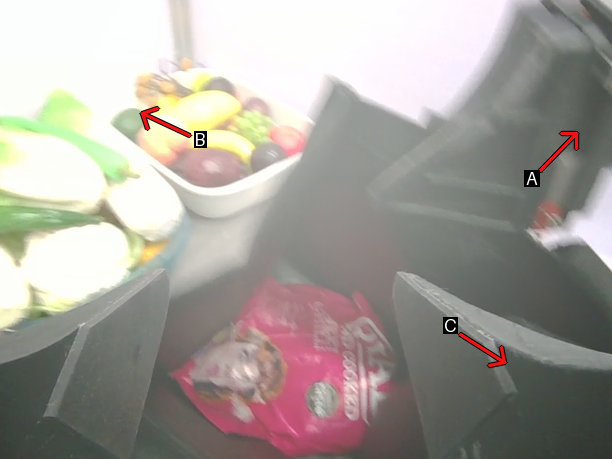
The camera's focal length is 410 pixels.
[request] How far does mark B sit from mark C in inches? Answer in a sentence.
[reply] I get 31.0 inches.
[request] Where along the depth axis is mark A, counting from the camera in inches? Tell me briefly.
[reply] Close to 7.1 inches.
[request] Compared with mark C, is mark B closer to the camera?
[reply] No.
